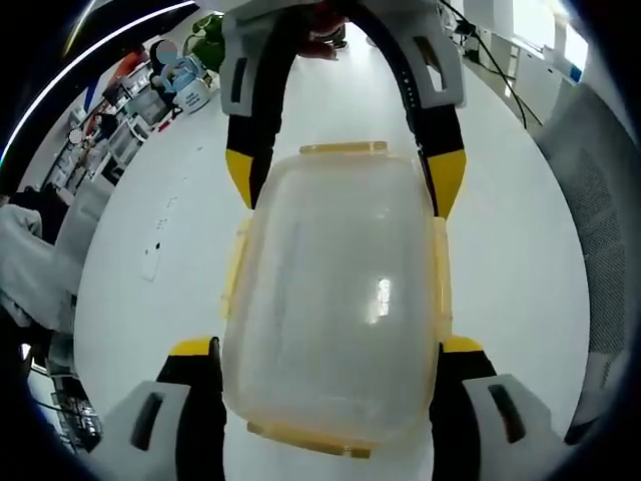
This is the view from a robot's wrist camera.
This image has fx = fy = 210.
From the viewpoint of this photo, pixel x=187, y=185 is 28.9 centimetres away.
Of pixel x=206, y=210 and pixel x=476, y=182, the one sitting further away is pixel x=206, y=210.
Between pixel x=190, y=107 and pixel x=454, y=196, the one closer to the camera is pixel x=454, y=196.
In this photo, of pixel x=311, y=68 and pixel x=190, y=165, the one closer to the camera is pixel x=190, y=165.
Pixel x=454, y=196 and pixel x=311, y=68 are 52.0 centimetres apart.
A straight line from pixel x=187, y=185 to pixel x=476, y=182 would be 40.4 centimetres long.
